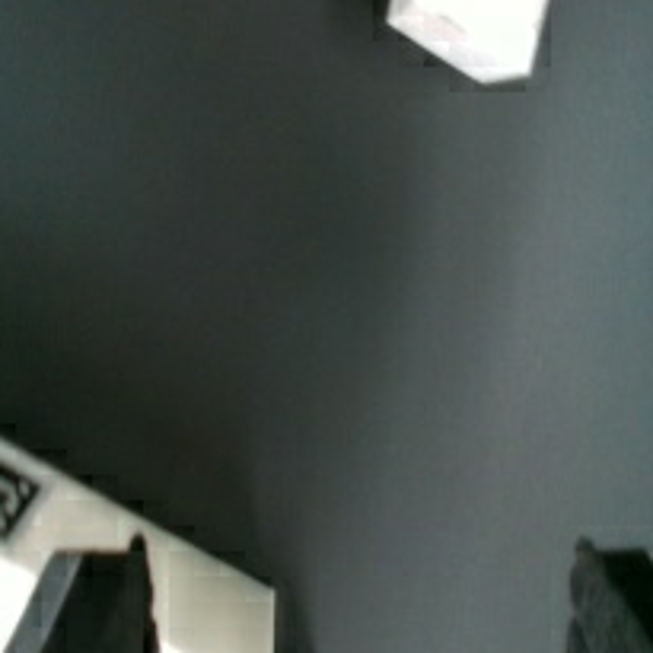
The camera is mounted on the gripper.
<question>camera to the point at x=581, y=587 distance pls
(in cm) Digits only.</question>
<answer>8.0</answer>
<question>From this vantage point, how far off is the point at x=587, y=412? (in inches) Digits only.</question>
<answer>6.4</answer>
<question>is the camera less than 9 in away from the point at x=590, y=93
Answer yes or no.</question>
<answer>Yes.</answer>
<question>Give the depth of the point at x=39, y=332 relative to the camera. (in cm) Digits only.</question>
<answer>15.0</answer>
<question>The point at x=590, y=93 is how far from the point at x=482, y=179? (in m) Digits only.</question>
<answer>0.035</answer>
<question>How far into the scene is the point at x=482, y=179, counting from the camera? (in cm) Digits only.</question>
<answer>15.2</answer>
